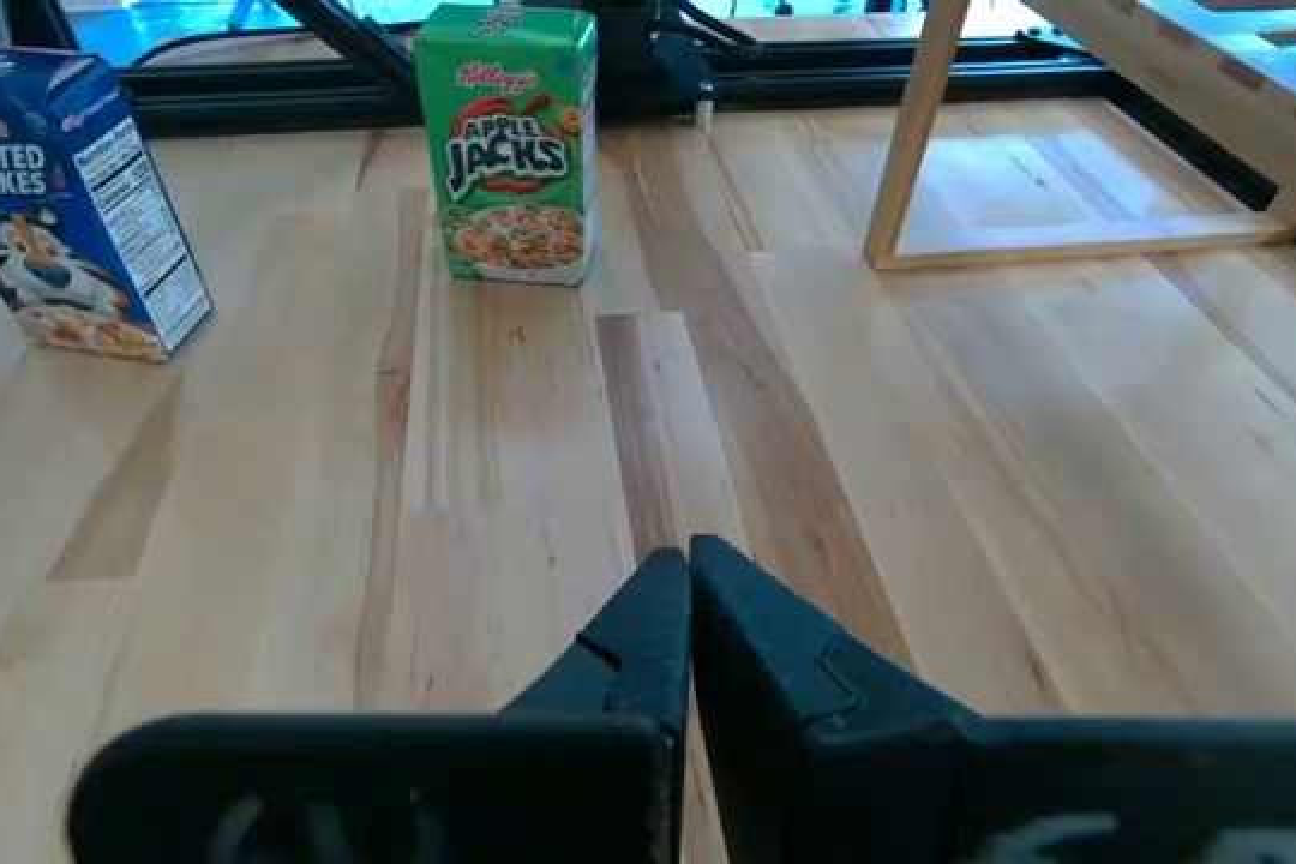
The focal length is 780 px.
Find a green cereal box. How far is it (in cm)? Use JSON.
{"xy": [502, 56], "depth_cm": 32.7}
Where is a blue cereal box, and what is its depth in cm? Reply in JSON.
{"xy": [8, 116], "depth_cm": 28.2}
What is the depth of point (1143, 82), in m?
0.220
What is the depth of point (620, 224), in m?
0.450
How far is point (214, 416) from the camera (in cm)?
33.9
